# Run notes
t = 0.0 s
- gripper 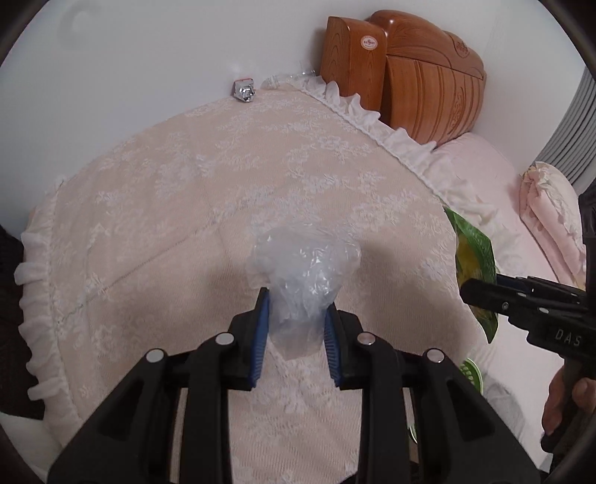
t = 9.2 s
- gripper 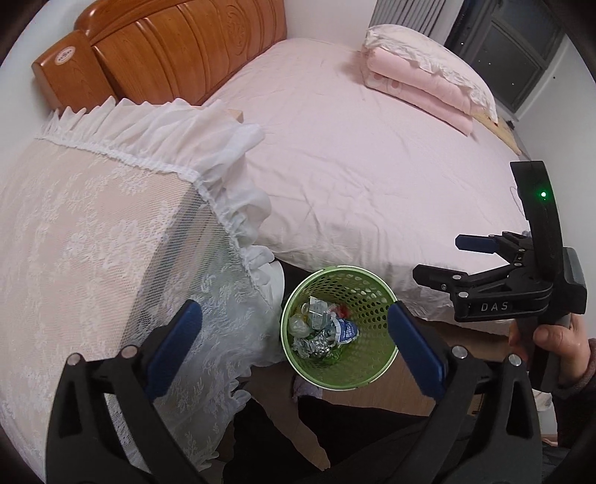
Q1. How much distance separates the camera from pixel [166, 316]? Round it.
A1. about 19 cm

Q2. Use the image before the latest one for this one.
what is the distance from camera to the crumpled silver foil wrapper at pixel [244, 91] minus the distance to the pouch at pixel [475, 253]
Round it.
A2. about 25 cm

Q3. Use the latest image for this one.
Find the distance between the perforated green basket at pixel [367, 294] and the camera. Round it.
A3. about 53 cm

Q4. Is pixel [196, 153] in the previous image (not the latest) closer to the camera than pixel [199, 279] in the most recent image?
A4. no

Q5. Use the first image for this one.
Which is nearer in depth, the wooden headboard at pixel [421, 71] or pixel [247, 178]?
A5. pixel [247, 178]

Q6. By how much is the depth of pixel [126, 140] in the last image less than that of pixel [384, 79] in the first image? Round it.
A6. 24 cm

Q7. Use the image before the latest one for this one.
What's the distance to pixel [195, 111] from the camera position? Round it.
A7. about 36 cm

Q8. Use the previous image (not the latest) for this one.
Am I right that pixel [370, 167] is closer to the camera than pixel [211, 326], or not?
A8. no

